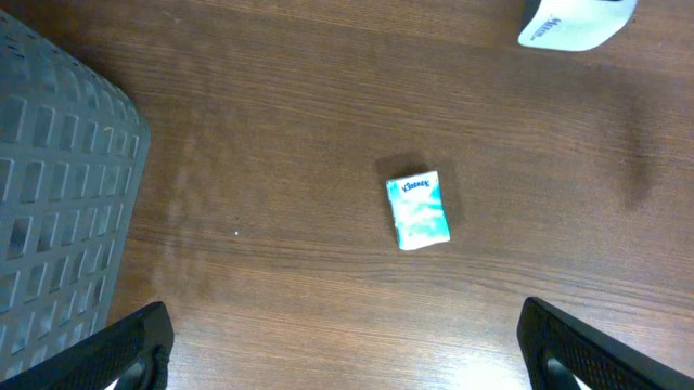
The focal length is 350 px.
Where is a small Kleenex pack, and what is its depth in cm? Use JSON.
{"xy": [418, 211], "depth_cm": 36.2}
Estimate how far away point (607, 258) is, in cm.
39.7
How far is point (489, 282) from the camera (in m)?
0.40
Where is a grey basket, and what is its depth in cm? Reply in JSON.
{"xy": [54, 184], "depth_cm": 24.0}
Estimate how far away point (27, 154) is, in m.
0.21
